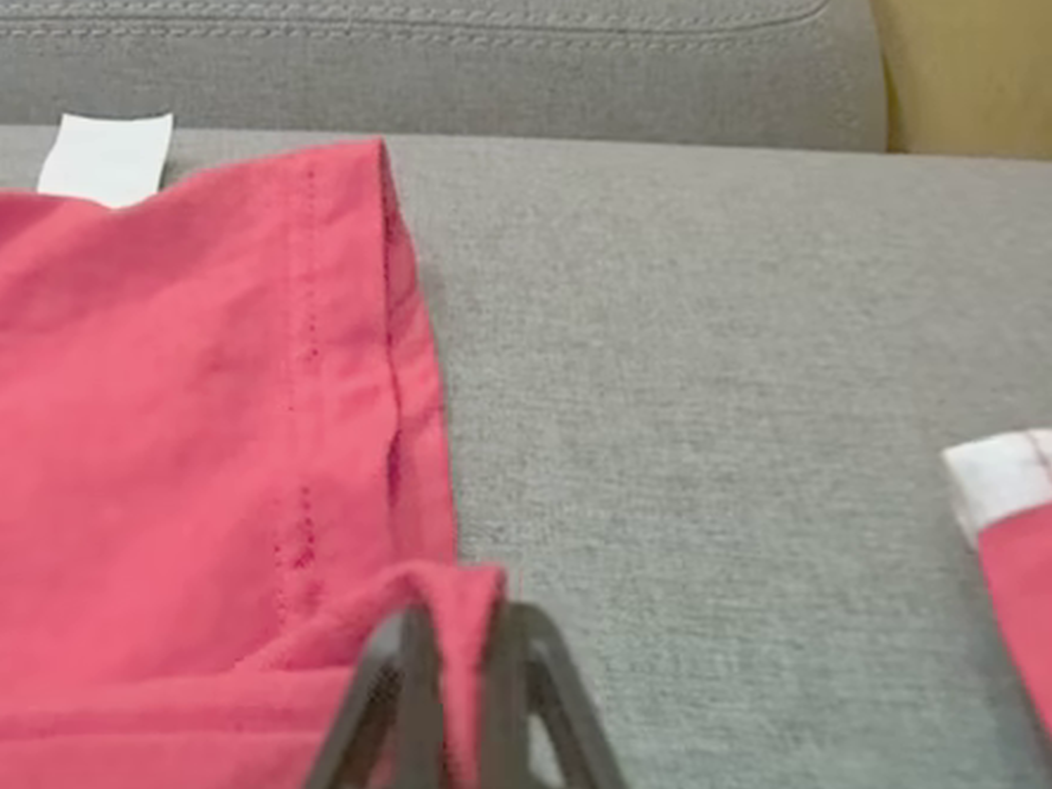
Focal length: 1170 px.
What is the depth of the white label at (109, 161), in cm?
25.1
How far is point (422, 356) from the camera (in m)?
0.20
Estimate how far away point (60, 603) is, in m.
0.15
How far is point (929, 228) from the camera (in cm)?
25.4
